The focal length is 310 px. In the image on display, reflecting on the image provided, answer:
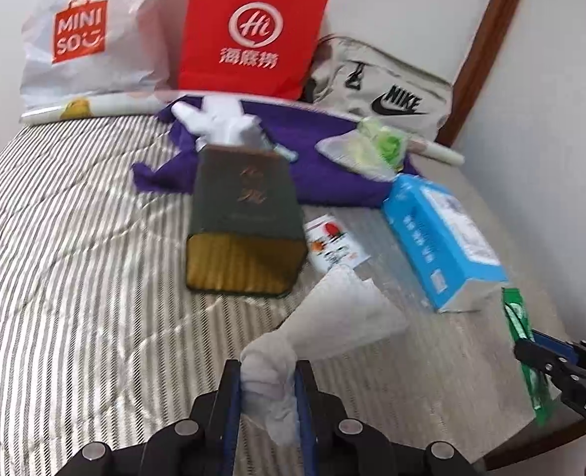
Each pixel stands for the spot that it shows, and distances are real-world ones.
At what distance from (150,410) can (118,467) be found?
0.112 m

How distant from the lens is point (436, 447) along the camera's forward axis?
0.187ft

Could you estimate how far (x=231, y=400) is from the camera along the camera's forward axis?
8.0 centimetres

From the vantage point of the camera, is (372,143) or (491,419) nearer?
(491,419)

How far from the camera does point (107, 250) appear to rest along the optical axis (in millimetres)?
219

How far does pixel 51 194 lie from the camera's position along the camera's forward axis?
0.811 ft

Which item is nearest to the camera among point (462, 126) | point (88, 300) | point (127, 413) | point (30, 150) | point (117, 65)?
point (127, 413)

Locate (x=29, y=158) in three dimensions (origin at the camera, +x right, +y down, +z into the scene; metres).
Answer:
(-0.335, -0.125, 0.279)

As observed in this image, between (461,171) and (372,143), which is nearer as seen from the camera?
(372,143)

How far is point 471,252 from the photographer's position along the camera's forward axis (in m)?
0.266

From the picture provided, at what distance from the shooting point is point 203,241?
181mm

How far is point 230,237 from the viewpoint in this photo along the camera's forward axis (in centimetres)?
18.3

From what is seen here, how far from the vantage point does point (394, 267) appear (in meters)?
0.307

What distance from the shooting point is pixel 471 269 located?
24.6 centimetres

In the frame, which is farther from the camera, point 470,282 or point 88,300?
point 470,282

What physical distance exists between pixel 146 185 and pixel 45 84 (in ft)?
0.986

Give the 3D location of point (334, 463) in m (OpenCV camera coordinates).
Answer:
(0.012, 0.053, 0.058)

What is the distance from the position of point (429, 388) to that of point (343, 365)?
0.084m

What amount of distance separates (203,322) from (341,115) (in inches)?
17.54

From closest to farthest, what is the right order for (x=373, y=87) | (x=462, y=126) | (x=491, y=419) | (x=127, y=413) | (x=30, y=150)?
(x=127, y=413)
(x=491, y=419)
(x=30, y=150)
(x=373, y=87)
(x=462, y=126)

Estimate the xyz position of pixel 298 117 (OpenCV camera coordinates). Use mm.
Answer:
(12, -197, 471)

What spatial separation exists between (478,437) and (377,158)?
0.365 m

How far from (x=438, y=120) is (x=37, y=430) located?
0.797 m
